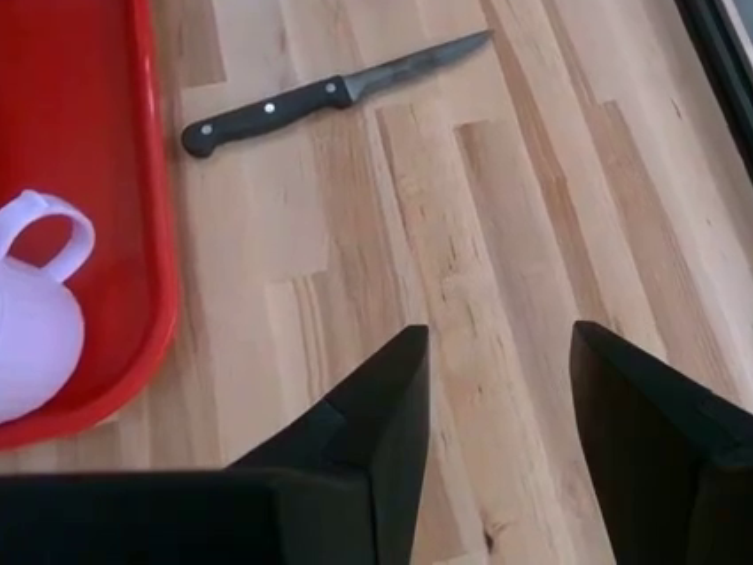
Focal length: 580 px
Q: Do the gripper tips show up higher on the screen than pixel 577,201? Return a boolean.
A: False.
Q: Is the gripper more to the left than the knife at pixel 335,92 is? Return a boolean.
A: False
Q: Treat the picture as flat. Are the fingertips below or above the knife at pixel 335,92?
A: Below.
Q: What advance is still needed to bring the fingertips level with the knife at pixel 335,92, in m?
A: 0.277m.
